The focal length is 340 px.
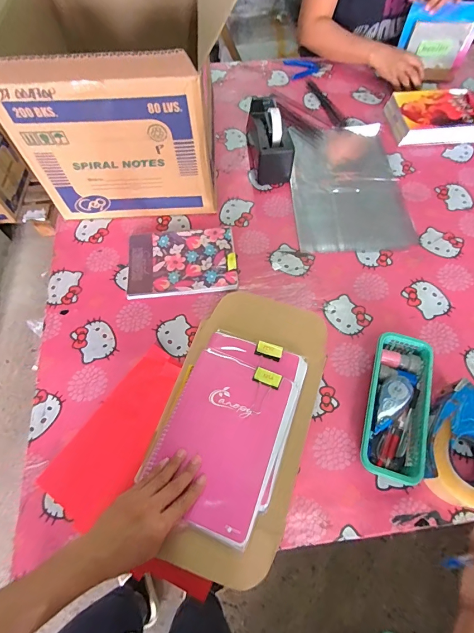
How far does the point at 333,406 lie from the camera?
58.4 cm

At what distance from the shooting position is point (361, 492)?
0.530 metres

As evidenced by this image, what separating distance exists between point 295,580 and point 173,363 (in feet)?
3.791

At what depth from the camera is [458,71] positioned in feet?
3.492

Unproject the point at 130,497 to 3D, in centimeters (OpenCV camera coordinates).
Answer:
(-12.6, 21.4, 40.7)

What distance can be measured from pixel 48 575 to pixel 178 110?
631 millimetres

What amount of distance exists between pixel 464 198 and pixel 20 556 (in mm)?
1097

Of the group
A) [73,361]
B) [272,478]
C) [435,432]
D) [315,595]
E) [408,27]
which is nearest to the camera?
[272,478]

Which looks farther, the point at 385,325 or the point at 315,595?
the point at 315,595

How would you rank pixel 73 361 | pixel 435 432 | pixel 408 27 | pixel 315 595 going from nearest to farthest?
1. pixel 435 432
2. pixel 73 361
3. pixel 408 27
4. pixel 315 595

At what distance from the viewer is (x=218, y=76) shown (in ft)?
3.441

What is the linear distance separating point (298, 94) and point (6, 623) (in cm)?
124.3

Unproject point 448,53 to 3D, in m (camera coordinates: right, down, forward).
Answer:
(0.639, -0.793, 1.038)

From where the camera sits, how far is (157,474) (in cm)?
43.9

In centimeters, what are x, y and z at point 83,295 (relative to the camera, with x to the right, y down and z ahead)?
(-31.0, -4.2, 69.7)

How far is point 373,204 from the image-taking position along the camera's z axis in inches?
30.88

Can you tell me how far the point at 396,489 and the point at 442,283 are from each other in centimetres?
41.3

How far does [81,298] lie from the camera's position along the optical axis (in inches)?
27.27

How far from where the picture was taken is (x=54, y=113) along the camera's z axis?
553 mm

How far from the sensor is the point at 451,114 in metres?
0.874

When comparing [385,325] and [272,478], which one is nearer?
[272,478]

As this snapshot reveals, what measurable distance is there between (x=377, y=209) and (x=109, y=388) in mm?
680
